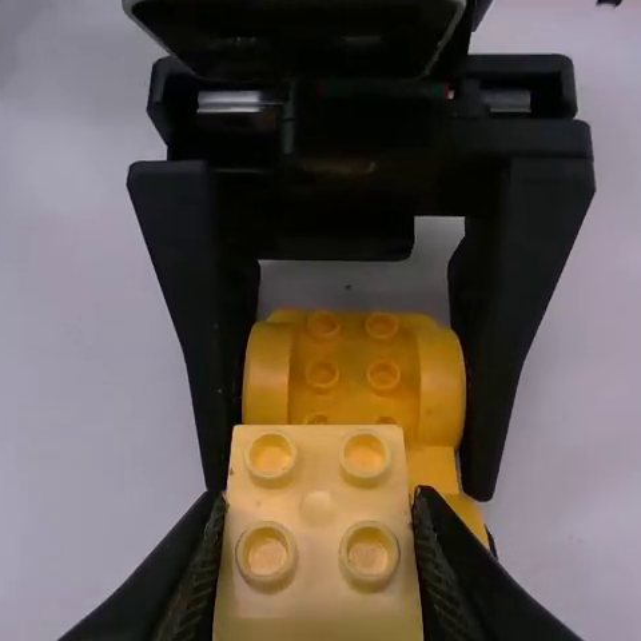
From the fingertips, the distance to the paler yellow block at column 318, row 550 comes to 0.01 m.
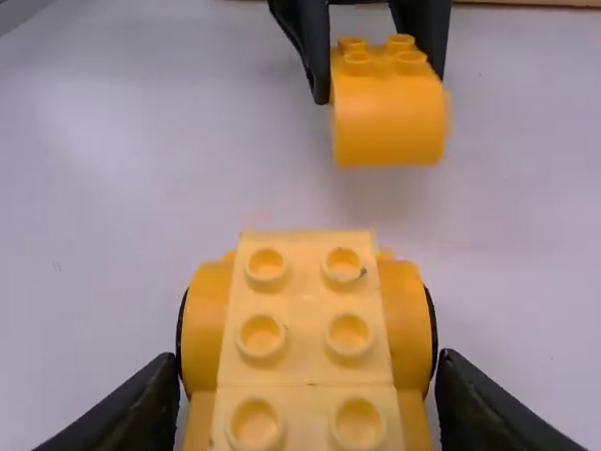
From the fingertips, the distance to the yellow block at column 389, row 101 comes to 0.08 m.
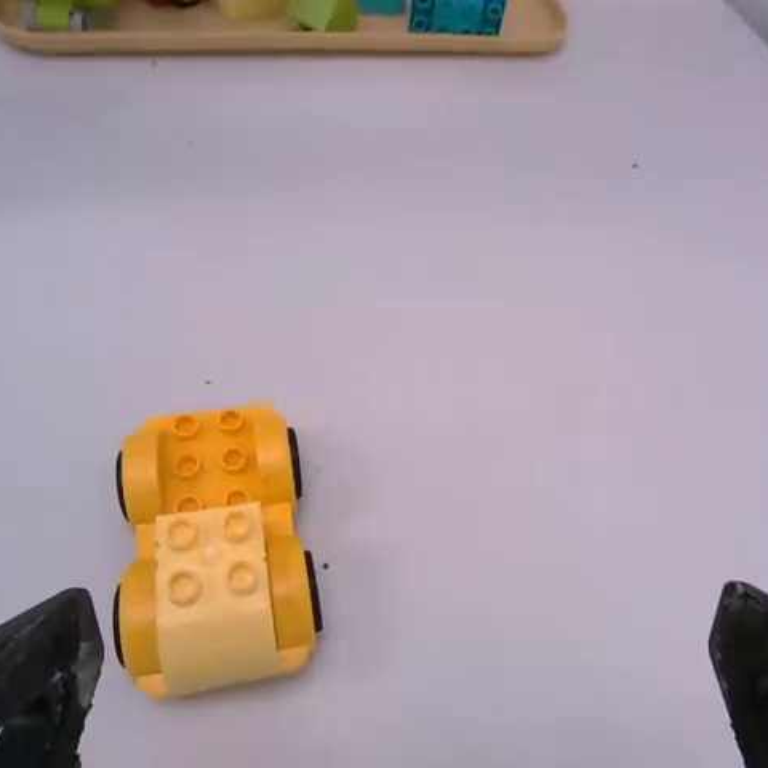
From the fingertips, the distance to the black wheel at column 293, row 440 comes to 0.14 m.
